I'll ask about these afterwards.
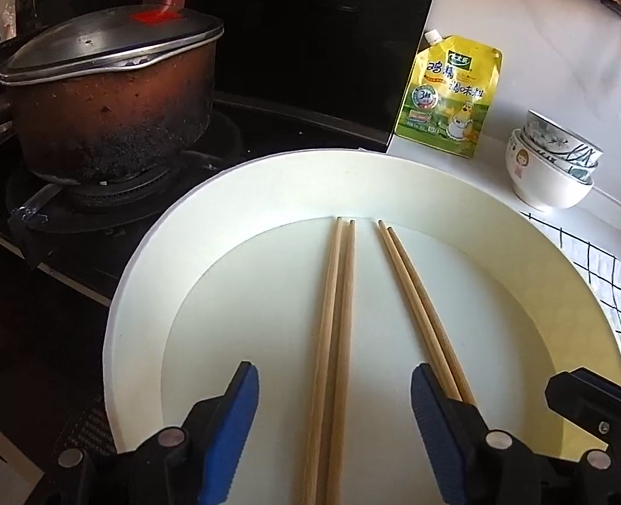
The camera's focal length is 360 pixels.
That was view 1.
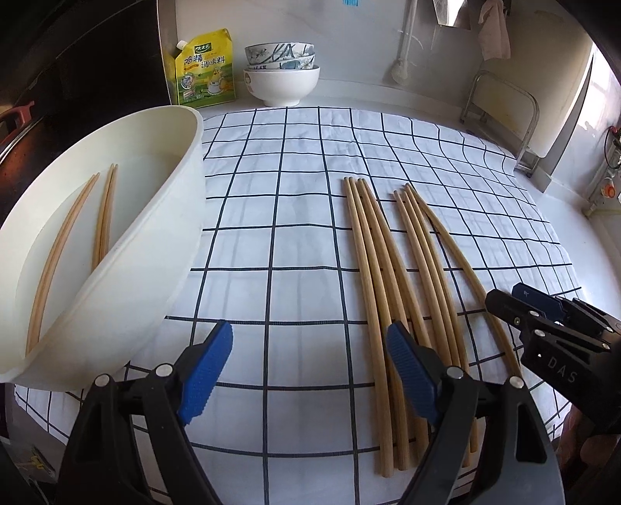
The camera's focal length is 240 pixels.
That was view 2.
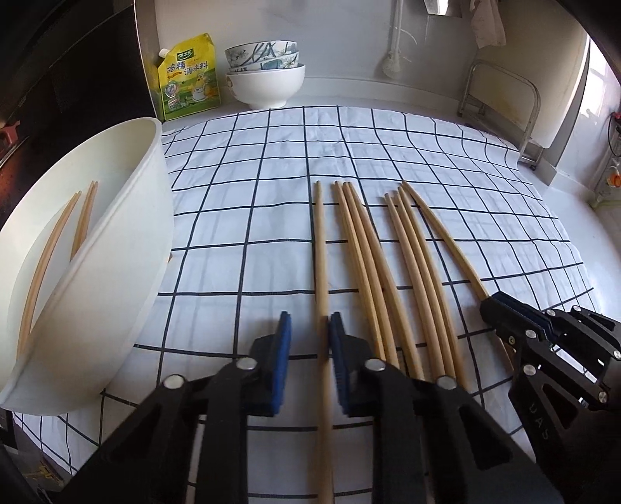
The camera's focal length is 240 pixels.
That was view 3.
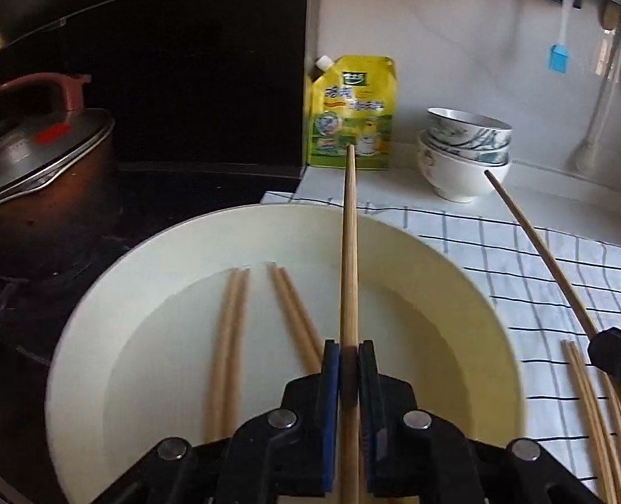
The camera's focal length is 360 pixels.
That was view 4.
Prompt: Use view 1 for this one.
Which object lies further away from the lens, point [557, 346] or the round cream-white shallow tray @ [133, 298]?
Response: The farther one is point [557, 346].

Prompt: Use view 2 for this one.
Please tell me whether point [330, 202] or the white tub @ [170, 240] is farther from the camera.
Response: I think point [330, 202].

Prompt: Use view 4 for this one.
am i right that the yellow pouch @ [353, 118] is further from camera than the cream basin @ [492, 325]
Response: yes

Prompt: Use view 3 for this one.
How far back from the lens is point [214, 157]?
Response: About 24.0 cm from the camera.

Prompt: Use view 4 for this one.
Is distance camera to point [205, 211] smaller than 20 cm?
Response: no

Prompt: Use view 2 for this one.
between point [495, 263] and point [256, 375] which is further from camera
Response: I'd go with point [495, 263].

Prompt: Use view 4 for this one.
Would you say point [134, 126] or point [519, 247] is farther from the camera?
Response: That's point [134, 126].

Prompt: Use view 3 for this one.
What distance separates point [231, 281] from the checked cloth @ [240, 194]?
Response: Looks like 8.9 cm.

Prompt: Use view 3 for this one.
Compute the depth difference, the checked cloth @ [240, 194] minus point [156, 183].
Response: by 8.4 cm

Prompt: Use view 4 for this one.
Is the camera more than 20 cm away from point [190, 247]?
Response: yes

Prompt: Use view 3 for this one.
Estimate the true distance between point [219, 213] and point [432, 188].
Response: The distance is about 20.5 cm.

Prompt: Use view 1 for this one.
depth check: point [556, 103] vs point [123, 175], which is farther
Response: Point [556, 103] is more distant.

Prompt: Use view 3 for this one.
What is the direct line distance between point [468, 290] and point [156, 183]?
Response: Straight line: 21.5 cm.

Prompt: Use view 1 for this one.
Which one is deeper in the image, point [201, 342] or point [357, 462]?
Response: Point [201, 342] is the farther one.

